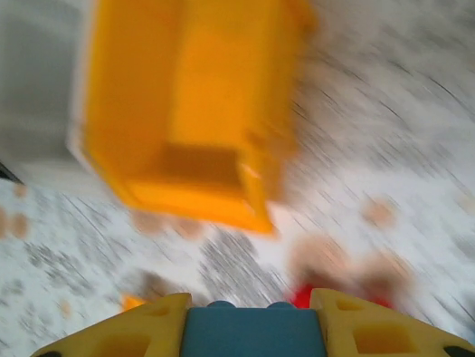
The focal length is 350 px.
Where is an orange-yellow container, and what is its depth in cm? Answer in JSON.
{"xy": [198, 37], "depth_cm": 27.8}
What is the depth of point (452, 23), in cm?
20.4
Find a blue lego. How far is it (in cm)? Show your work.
Position in the image: (270, 350)
Endpoints: (182, 346), (324, 346)
Size in the image = 324 - 182 = 142 px
Physical size: about 2.6 cm
Depth = focal length * physical size / size in the image = 350 * 2.6 / 142 = 6.4 cm
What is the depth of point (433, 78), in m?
0.208
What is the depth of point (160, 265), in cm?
29.1
